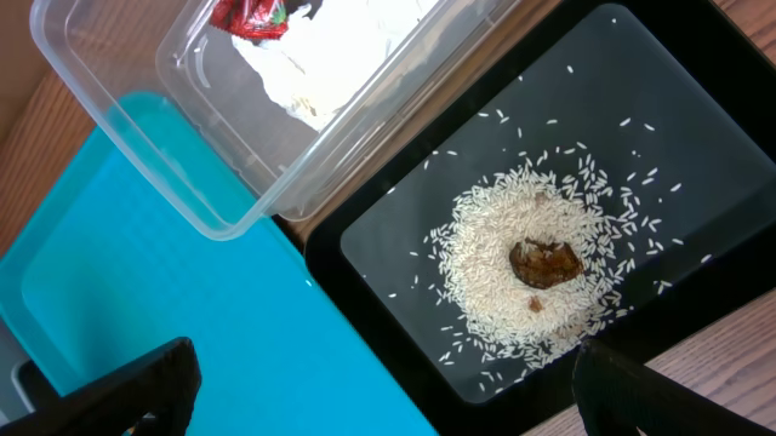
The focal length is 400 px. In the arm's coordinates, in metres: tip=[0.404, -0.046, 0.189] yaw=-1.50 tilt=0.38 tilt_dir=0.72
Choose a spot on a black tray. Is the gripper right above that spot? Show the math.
Black tray: pixel (720, 223)
Where the gripper would land: (450, 233)
Offset right in the picture ≈ 0.163 m
Offset up in the picture ≈ 0.013 m
Picture right, in the arm's axes = (cos(yaw), sin(yaw)) = (cos(-1.50), sin(-1.50)) = (0.071, -0.997)
Picture up, in the arm's axes = (-sin(yaw), cos(yaw)) = (0.997, 0.071)
Move = offset right × picture right + offset up × picture up = 0.163 × (0.071, -0.997) + 0.013 × (0.997, 0.071) = (0.025, -0.162) m
Target = tip + move = (0.404, -0.046) + (0.025, -0.162) = (0.429, -0.208) m
Length of the move = √(0.025² + (-0.162)²) = 0.164 m
Lined up (within 0.02 m)? 0.164 ≥ 0.02, so no
